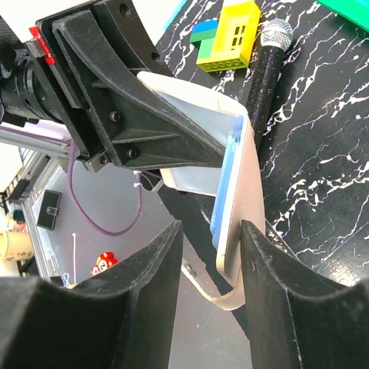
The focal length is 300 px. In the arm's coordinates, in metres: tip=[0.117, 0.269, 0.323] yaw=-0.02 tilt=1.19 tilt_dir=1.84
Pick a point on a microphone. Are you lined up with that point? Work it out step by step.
Microphone: at (269, 68)
Spot straight below the gripper: (211, 227)
Offset right in the picture ≈ -0.080 m (measured in the arm's xy plane; from this camera angle, the point appears right of the landing spot)
Offset up in the picture ≈ 0.277 m
Picture right, in the arm's axes = (cos(yaw), sin(yaw)) = (cos(-0.02), sin(-0.02)) = (1.000, -0.020)
Picture up, in the arm's axes = (-sin(yaw), cos(yaw)) = (0.020, 1.000)
Move = offset right × picture right + offset up × picture up = -0.080 × (1.000, -0.020) + 0.277 × (0.020, 1.000) = (-0.074, 0.279) m
New position = tip + move = (0.117, 0.269) + (-0.074, 0.279) = (0.043, 0.548) m
Length of the move = √((-0.074)² + 0.279²) = 0.289 m
Lined up (within 0.02 m)? 0.289 ≥ 0.02, so no
